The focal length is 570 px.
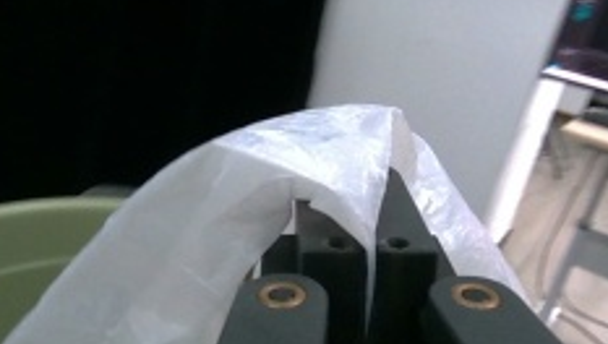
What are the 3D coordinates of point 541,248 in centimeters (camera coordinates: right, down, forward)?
(107.5, 34.9, 258.1)

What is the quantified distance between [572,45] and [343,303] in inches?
73.73

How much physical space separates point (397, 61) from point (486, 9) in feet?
1.053

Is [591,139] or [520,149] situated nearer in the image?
[591,139]

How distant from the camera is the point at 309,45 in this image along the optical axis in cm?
190.0

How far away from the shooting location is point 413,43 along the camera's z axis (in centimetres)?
187.0

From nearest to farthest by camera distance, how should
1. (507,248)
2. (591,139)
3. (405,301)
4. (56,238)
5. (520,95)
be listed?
(405,301) < (56,238) < (591,139) < (520,95) < (507,248)

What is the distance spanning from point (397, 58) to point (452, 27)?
0.203 metres

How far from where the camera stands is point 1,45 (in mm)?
1334

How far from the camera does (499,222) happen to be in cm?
222.2

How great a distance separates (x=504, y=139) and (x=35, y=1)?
1399 millimetres

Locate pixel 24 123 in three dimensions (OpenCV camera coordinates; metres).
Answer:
(-0.728, -0.126, 1.458)

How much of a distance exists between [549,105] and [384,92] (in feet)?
2.165

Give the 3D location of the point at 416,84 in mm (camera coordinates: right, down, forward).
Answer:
(373, -291, 1897)

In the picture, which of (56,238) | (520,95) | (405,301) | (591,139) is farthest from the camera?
(520,95)

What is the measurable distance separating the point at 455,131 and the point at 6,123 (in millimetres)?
1331

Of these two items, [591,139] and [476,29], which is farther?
[476,29]

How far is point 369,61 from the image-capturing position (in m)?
1.957

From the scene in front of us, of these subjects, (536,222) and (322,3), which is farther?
(536,222)

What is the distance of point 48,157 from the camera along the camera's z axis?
155.1 centimetres

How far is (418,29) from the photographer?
73.02 inches

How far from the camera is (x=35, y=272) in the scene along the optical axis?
0.880ft

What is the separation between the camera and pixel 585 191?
358.7 cm
